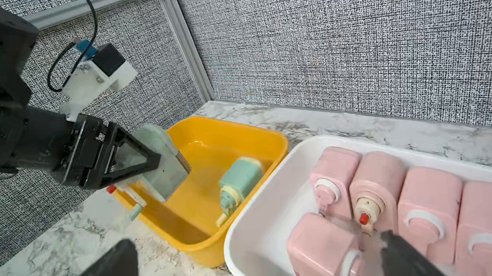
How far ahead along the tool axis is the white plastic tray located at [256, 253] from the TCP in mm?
~175 mm.
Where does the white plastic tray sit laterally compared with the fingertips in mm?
5 mm to the left.
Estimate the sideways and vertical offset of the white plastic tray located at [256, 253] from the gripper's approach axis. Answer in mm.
5 mm to the left, 241 mm down.
